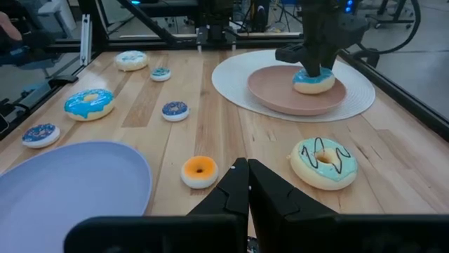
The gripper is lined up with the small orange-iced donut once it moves 1.7in to the left and 3.9in down.
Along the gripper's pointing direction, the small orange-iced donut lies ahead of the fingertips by 6.6in.
